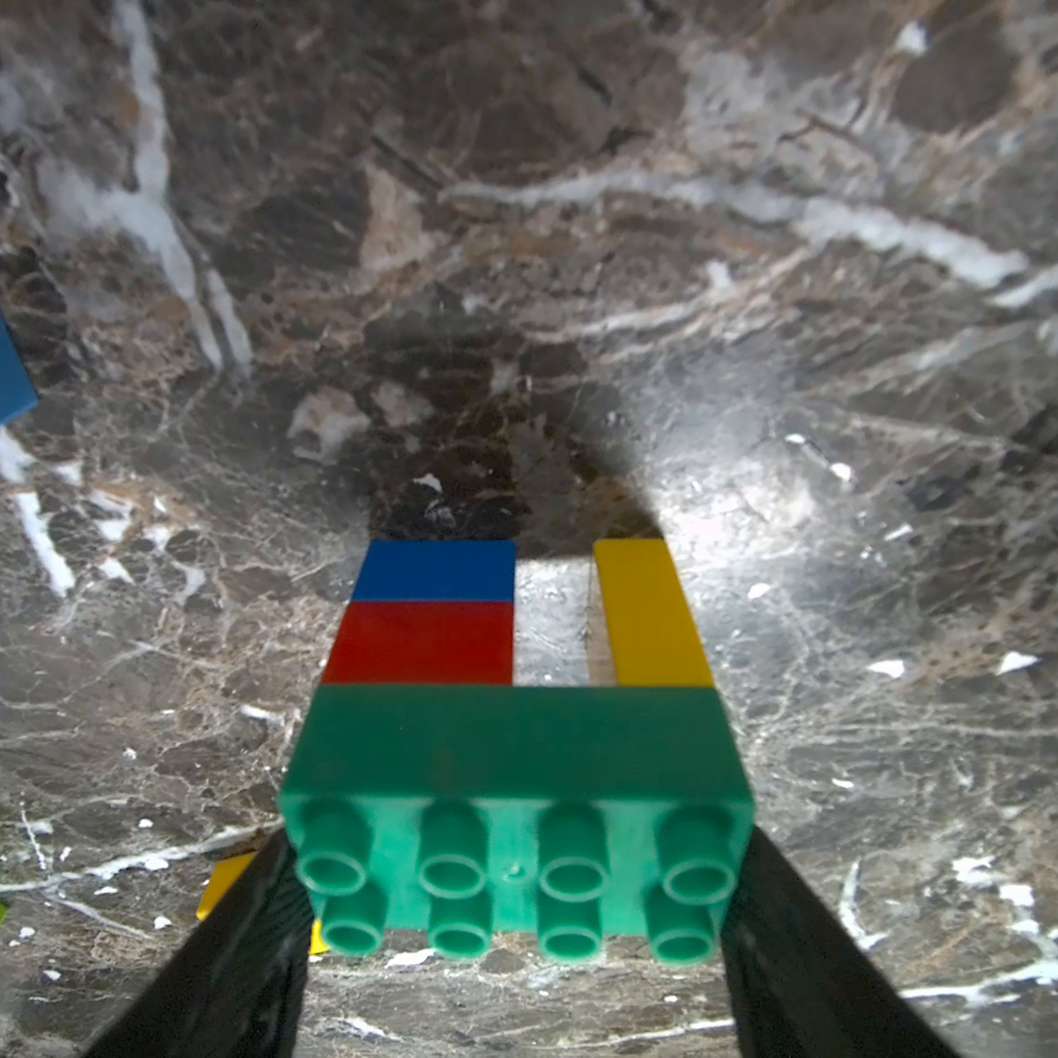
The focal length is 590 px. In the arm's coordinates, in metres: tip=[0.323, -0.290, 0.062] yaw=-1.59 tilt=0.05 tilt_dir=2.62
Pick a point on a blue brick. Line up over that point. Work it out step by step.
Blue brick: pixel (460, 570)
Where the gripper would land: (502, 849)
Offset right in the image ≈ -0.008 m
Offset up in the image ≈ 0.025 m
Image right, in the arm's axes = (cos(yaw), sin(yaw)) = (cos(-1.59), sin(-1.59)) = (-0.019, -1.000)
Image up, in the arm's axes = (-sin(yaw), cos(yaw)) = (1.000, -0.019)
Move = offset right × image right + offset up × image up = -0.008 × (-0.019, -1.000) + 0.025 × (1.000, -0.019) = (0.025, 0.008) m
Goal = tip + move = (0.323, -0.290) + (0.025, 0.008) = (0.348, -0.282) m
Length of the move = √(0.025² + 0.008²) = 0.026 m
Lined up already (within 0.02 m)? 0.026 ≥ 0.02, so no
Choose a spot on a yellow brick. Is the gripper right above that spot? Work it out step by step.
Yellow brick: pixel (649, 619)
Where the gripper would land: (502, 849)
Offset right in the image ≈ 0.026 m
Offset up in the image ≈ 0.024 m
Image right, in the arm's axes = (cos(yaw), sin(yaw)) = (cos(-1.59), sin(-1.59)) = (-0.019, -1.000)
Image up, in the arm's axes = (-sin(yaw), cos(yaw)) = (1.000, -0.019)
Move = offset right × image right + offset up × image up = 0.026 × (-0.019, -1.000) + 0.024 × (1.000, -0.019) = (0.024, -0.026) m
Goal = tip + move = (0.323, -0.290) + (0.024, -0.026) = (0.347, -0.316) m
Length of the move = √(0.024² + (-0.026)²) = 0.035 m
Lined up (within 0.02 m)? 0.035 ≥ 0.02, so no
